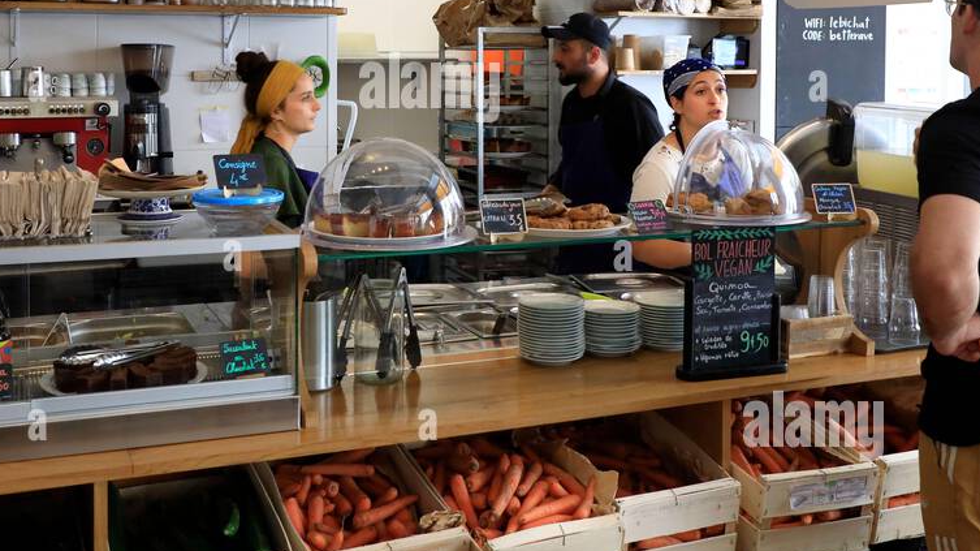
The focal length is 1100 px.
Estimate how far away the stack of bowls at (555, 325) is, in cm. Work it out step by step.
Endpoints: (550, 293), (550, 366)
Physical size ≈ 18.5 cm
Size in pixels = 366 − 293 = 73 px
Depth = focal length × physical size / size in pixels = 1100 × 18.5 / 73 = 278.8 cm
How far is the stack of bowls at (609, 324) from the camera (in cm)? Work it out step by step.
Endpoints: (611, 298), (611, 357)
Physical size ≈ 15.3 cm
Size in pixels = 357 − 298 = 59 px
Depth = focal length × physical size / size in pixels = 1100 × 15.3 / 59 = 285.3 cm
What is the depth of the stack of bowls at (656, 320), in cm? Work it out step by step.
Endpoints: (659, 288), (659, 351)
Physical size ≈ 16.8 cm
Size in pixels = 351 − 288 = 63 px
Depth = focal length × physical size / size in pixels = 1100 × 16.8 / 63 = 293.3 cm
